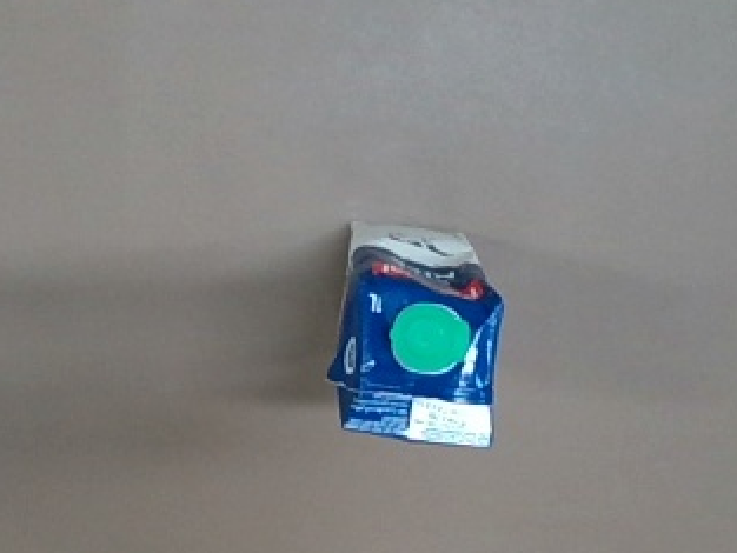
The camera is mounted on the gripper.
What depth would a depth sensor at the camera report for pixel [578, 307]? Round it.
I'd estimate 0.62m.
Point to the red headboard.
I'd need a view that shows the red headboard, and this one doesn't.
